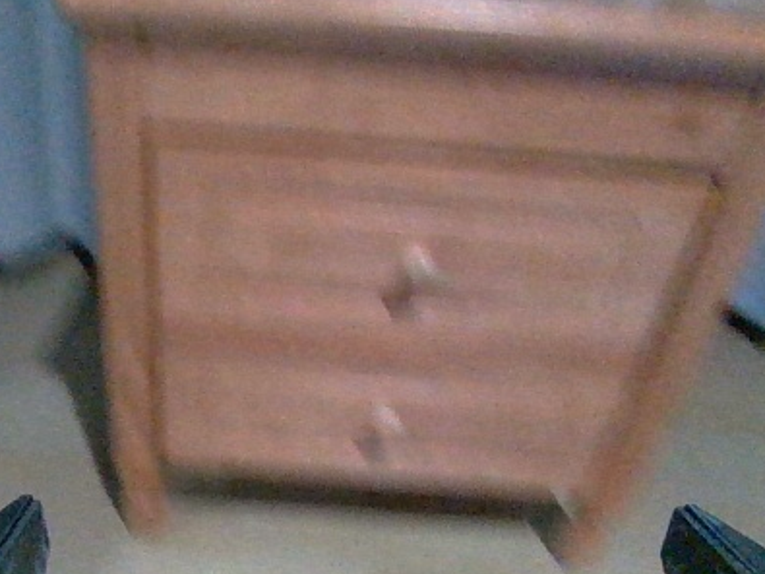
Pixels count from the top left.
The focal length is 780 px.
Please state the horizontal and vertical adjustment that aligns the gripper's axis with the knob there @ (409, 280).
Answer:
8.0 centimeters to the right, then 14.5 centimeters down.
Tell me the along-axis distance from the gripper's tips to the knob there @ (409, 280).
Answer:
41.5 centimeters.
